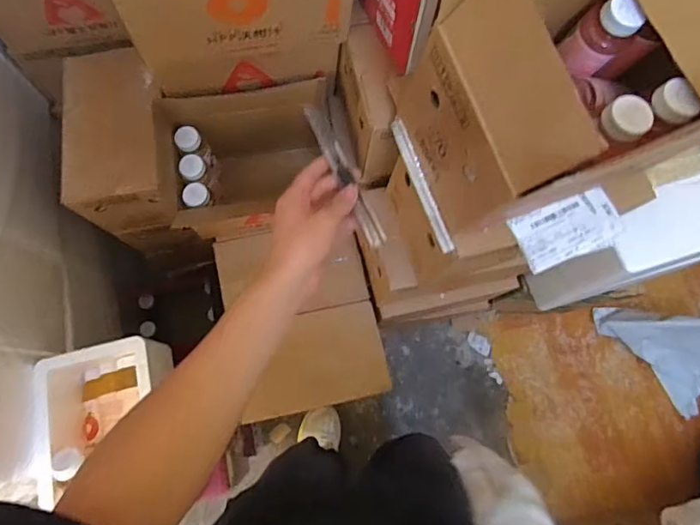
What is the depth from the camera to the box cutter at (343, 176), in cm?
53.7
